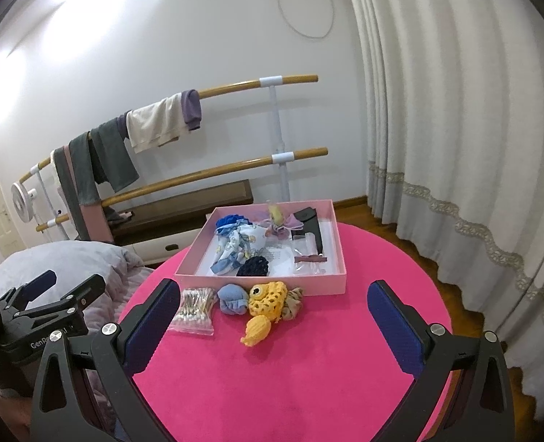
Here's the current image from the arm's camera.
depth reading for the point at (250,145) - 154 centimeters
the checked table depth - no checked table in view
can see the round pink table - yes
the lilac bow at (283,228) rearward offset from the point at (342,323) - 18 centimeters
